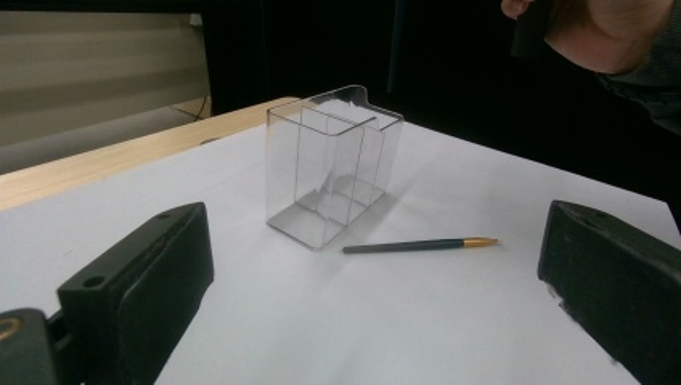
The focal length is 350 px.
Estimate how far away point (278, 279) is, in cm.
25.0
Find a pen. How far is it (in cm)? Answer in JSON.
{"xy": [460, 243], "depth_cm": 30.5}
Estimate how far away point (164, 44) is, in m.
1.50
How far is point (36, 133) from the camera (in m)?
1.21
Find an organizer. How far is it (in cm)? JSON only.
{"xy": [305, 140], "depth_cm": 24.0}
